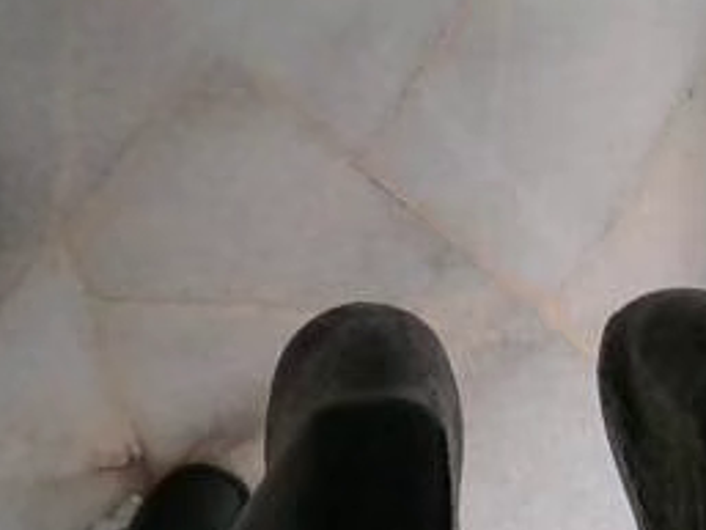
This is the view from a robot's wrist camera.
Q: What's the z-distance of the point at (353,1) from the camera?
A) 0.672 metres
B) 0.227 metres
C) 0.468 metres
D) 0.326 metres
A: A
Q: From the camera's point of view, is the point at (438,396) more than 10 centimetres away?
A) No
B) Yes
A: A
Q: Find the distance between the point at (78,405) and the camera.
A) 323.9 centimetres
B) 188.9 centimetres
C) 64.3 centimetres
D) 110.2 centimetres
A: C
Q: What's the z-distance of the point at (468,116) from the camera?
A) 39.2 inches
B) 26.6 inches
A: B
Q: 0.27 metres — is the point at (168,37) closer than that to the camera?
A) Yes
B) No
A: B
